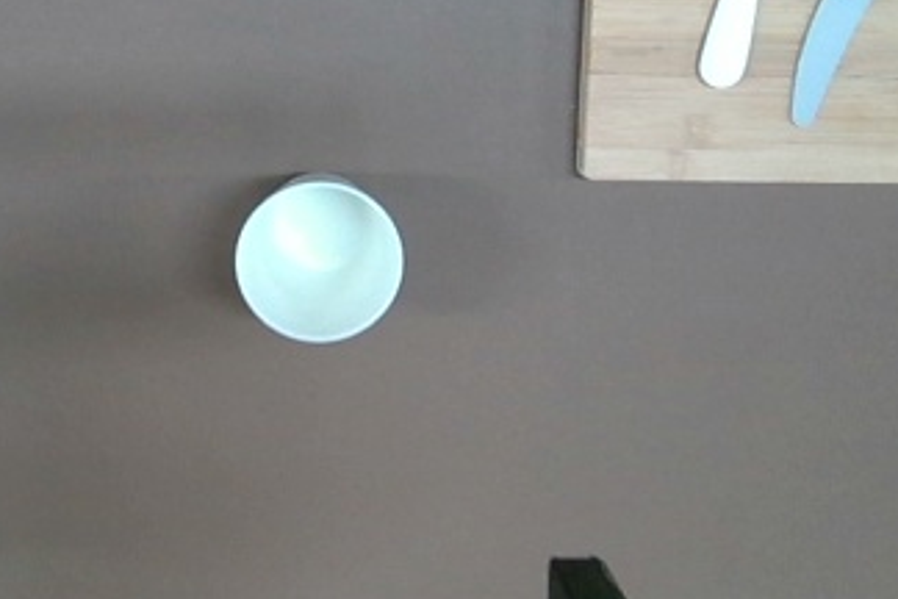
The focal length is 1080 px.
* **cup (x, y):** (x=320, y=262)
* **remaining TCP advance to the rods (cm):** no rods in this image
